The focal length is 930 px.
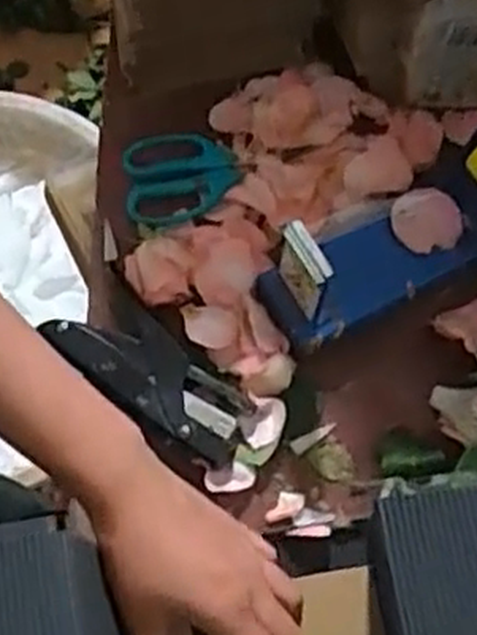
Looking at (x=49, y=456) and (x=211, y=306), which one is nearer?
(x=49, y=456)

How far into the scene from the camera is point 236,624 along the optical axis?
0.504m

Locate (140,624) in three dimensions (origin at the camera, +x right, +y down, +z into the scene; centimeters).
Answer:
(-5.3, 16.2, 51.1)

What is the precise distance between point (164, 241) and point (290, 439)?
0.519 feet

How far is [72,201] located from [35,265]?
1.119 feet

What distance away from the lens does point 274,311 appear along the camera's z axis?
2.088 ft

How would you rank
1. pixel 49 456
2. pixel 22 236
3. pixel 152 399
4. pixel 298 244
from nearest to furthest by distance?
pixel 49 456 → pixel 298 244 → pixel 152 399 → pixel 22 236

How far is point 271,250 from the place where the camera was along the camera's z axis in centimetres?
66.7

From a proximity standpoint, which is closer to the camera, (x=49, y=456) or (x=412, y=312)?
(x=49, y=456)

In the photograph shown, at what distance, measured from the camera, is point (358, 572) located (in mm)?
582

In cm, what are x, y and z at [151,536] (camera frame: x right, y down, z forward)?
(-4.7, 11.5, 50.7)

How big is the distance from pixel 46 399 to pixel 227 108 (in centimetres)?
30.9

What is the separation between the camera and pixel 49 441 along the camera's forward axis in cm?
49.2

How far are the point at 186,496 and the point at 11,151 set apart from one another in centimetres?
88.1

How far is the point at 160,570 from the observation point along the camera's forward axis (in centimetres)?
50.5

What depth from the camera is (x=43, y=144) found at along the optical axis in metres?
1.289

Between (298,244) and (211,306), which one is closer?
(298,244)

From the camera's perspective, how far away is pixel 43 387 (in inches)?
19.27

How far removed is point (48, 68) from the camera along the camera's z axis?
1.598 metres

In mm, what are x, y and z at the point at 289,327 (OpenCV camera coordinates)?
(34, 6, 632)

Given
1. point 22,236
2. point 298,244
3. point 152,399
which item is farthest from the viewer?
point 22,236

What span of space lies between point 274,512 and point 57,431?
18.5cm

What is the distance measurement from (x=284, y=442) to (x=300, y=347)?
63mm
